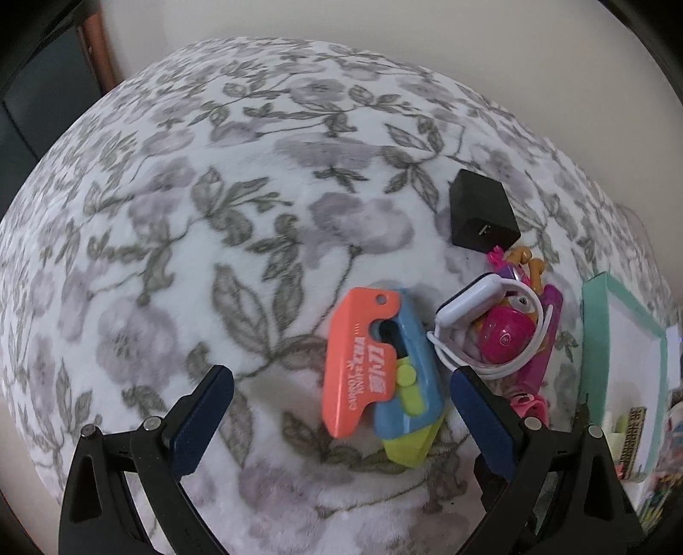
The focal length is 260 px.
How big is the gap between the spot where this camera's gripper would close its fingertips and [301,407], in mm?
30

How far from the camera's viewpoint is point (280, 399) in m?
0.122

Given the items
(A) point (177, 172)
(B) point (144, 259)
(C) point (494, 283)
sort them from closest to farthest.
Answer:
1. (C) point (494, 283)
2. (B) point (144, 259)
3. (A) point (177, 172)

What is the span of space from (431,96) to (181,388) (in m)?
0.367

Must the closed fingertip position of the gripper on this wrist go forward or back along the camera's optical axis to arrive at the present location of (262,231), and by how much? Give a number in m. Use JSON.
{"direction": "forward", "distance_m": 0.022}

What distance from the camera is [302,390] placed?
0.125m

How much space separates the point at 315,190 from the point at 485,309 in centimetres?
12.9

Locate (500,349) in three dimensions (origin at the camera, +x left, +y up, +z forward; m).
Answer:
(-0.083, -0.029, 0.115)

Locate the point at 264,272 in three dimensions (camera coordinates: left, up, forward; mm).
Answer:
(43, 12, 144)

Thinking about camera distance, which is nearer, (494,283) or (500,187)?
(494,283)

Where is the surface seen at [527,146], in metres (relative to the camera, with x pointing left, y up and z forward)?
(-0.232, 0.183, 0.225)

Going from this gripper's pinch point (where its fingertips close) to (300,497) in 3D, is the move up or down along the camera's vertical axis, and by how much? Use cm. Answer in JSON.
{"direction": "down", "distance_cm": 7.0}

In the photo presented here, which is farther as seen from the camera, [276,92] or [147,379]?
[276,92]

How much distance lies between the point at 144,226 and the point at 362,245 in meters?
0.158

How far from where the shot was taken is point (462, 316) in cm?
11.7

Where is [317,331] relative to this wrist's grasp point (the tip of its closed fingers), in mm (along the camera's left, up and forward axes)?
(11, 15, 5)

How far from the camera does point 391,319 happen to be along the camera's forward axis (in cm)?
12.3

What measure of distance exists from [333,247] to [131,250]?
5.71 inches

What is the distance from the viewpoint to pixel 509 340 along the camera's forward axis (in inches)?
4.39

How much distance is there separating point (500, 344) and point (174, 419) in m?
0.146

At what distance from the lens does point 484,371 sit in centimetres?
11.4

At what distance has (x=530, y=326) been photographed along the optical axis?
107mm

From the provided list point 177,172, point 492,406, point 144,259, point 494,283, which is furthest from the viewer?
point 177,172

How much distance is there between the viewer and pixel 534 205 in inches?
7.36

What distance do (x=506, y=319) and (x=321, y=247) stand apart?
111 millimetres

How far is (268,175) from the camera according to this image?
167 millimetres

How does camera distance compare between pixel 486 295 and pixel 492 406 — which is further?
pixel 486 295
